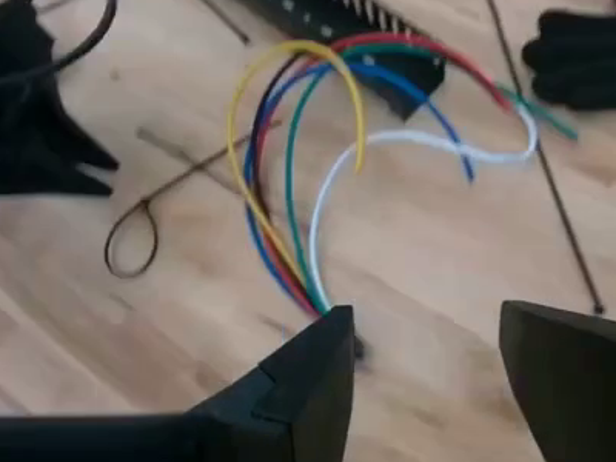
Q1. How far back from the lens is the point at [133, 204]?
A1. 44.0 centimeters.

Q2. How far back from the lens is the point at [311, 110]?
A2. 41.7 centimeters.

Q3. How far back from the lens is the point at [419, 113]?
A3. 38.7 centimeters.

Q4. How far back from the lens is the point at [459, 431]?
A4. 31.1 centimeters.

